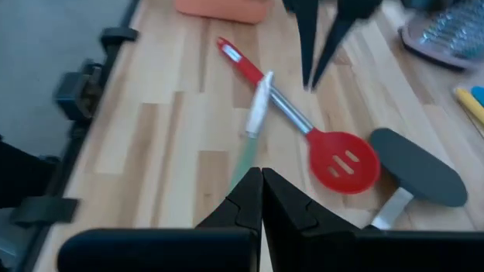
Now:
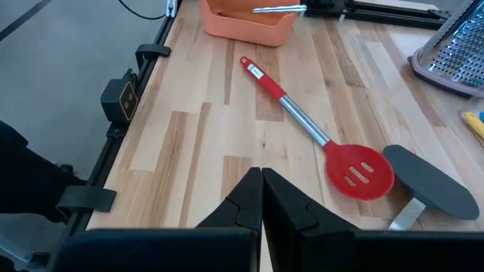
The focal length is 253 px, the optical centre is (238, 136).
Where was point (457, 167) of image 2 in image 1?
[446, 148]
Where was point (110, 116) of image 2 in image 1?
[71, 114]
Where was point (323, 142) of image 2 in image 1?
[306, 130]
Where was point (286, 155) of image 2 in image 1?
[266, 146]
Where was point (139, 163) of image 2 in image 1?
[105, 165]
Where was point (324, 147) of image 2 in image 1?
[306, 135]
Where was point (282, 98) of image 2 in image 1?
[261, 82]
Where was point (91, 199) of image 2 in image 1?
[51, 210]
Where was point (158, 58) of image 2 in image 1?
[123, 43]
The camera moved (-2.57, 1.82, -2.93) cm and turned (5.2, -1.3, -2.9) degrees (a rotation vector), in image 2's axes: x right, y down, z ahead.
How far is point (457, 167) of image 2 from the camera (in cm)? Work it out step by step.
Match in image 1: (446, 148)
Lens distortion: small
Without the rotation = (446, 148) rotated by (-5.2, 1.3, 2.9) degrees = (457, 183)
Shift in y = 183 − 167 = 16 px
Pixels from centre = 183 − 136 = 47 px
Depth = (focal length × move down − pixels from centre × move ahead) / shift = (253 × 1.82 − 47 × (-2.93)) / 16 = (460.46 − (-137.71)) / 16 = 598.17 / 16 = 37.4 cm
